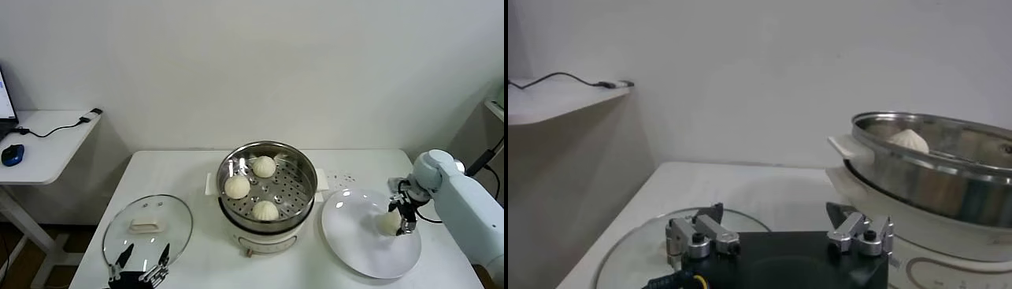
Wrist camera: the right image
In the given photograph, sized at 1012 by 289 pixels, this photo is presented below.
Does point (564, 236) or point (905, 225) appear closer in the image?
point (905, 225)

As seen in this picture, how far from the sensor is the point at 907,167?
0.322 m

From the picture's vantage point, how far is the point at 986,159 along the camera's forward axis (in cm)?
48.0

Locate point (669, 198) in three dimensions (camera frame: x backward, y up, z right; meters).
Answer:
(-0.570, -0.115, -0.205)

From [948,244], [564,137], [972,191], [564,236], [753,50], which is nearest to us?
[972,191]

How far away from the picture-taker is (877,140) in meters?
0.356

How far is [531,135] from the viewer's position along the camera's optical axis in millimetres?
736

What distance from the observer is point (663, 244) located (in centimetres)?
44.0

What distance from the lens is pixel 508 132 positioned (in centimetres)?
73.0

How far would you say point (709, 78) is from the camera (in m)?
0.693

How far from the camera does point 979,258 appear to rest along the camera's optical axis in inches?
12.34

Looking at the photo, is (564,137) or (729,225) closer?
(729,225)

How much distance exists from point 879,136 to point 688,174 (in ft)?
1.553

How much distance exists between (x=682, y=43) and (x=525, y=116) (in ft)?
1.257

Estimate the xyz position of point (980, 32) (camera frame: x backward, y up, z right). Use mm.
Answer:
(-658, 294, 559)

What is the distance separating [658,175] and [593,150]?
0.254 meters

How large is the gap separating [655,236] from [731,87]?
41.6 centimetres

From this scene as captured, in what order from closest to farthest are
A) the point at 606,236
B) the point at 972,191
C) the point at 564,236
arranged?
1. the point at 972,191
2. the point at 606,236
3. the point at 564,236

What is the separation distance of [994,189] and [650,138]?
74.8 cm

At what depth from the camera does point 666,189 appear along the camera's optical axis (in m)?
0.609

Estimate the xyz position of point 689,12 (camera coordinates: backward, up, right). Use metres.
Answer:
(-0.637, 0.335, -0.181)

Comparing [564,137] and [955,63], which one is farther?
[564,137]

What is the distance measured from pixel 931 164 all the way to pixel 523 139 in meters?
0.992
